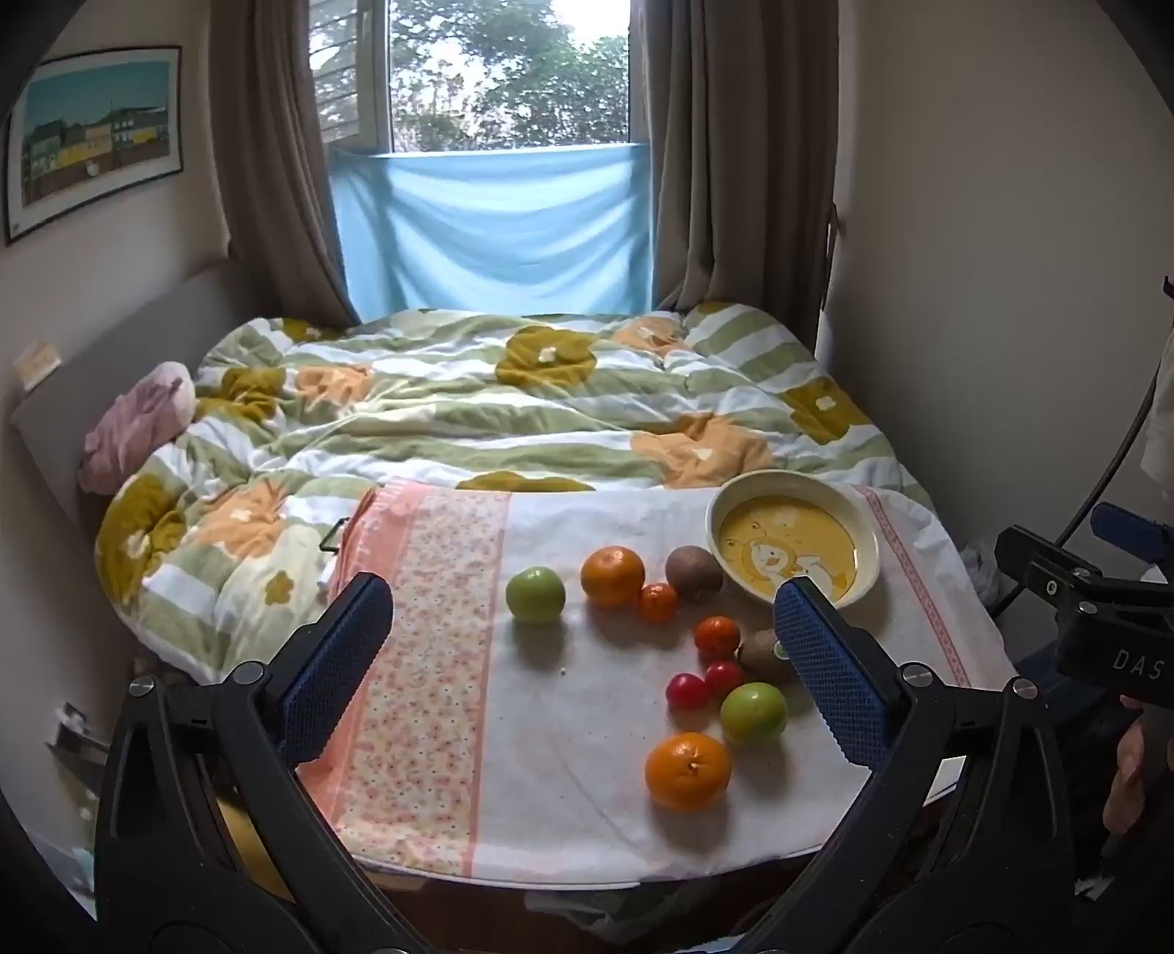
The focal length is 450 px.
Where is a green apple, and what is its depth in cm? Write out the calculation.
Location: (536, 594)
Edges: (505, 595), (565, 595)
Size in the image = 565 - 505 = 60 px
Real size ≈ 5.1 cm
Distance = focal length * real size / size in the image = 450 * 5.1 / 60 = 38.2 cm
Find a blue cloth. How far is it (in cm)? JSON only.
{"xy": [511, 230], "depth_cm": 144.7}
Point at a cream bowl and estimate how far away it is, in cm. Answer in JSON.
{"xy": [792, 485], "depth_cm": 49.7}
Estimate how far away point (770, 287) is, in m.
1.37
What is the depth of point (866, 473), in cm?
74.2
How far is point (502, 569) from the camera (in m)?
0.44
